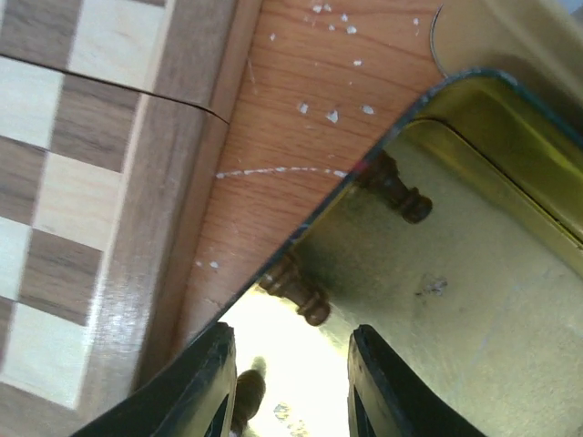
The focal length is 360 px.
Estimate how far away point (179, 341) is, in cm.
15.2
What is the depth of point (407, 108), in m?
0.14
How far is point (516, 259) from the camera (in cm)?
13.0
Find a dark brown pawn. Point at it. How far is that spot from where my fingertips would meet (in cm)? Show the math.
Where the fingertips would meet: pixel (296, 338), depth: about 9.6 cm
Dark brown pawn: pixel (284, 281), depth: about 14.1 cm
Forward = object depth - fingertip depth = 14.1 - 9.6 = 4.5 cm
Right of the fingertips: about -0.4 cm
Down from the fingertips: about -0.7 cm
Total distance = sqrt(forward^2 + right^2 + down^2) = sqrt(4.5^2 + (-0.4)^2 + (-0.7)^2) = 4.6 cm
